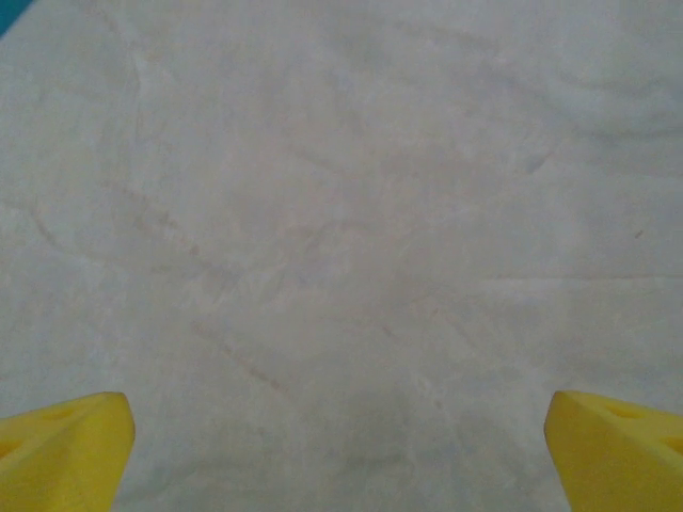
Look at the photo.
* **pixel (176, 49) z-depth (meters):** 0.201
* **closer one (pixel (461, 227), pixel (344, 460)):** pixel (344, 460)
* **pixel (489, 456) depth value (meters):** 0.125
* **3D distance between pixel (489, 456) and pixel (176, 49) (meters):** 0.216
* **pixel (376, 357) range from camera (meters):** 0.138
* **Distance (pixel (461, 227), pixel (344, 460)) (meters):** 0.089
* **pixel (352, 465) depth from viewpoint (meters):** 0.126
